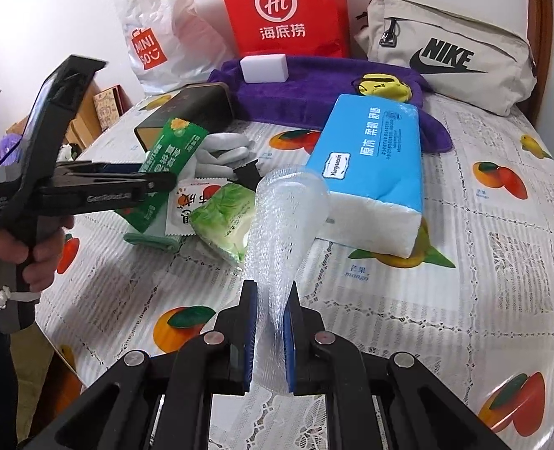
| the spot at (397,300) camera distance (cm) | 16 |
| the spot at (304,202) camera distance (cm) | 13 |
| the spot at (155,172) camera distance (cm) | 21 |
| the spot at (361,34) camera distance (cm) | 38 |
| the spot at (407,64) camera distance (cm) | 34 |
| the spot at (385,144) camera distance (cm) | 18 |
